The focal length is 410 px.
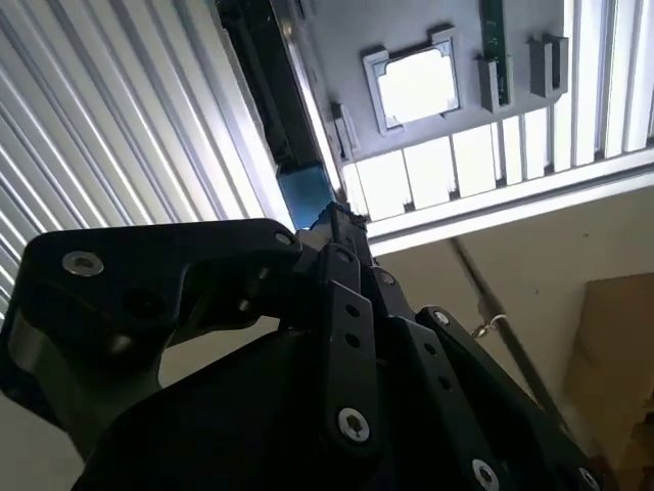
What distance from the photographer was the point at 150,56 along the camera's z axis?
0.281 m

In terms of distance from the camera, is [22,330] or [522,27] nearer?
[22,330]

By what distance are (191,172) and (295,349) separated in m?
0.275

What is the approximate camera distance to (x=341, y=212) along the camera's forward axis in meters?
0.159

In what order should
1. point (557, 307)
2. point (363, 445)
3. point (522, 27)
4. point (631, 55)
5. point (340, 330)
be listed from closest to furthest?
1. point (363, 445)
2. point (340, 330)
3. point (522, 27)
4. point (631, 55)
5. point (557, 307)

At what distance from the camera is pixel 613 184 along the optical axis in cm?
33.3

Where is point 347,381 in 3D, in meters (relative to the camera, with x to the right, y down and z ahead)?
(0.004, 0.025, 0.073)

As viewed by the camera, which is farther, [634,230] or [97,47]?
[634,230]

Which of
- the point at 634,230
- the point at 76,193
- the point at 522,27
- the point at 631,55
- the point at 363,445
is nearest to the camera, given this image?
the point at 363,445

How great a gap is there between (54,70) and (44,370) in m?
0.300

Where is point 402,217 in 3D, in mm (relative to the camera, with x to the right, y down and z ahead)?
(66, -22, 350)

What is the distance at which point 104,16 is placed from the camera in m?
0.268

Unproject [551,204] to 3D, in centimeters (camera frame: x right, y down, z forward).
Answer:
(19.2, -3.3, 34.2)

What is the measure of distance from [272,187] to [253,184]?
15 mm

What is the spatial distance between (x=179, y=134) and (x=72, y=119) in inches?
3.18

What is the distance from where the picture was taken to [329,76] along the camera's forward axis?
281 mm

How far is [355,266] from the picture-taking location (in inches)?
4.63

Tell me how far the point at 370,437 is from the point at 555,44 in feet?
0.943

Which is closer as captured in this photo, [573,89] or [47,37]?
[47,37]

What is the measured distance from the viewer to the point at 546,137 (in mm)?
317

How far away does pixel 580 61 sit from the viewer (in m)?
0.287

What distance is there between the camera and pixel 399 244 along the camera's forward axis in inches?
14.30

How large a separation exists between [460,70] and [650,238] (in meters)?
1.199
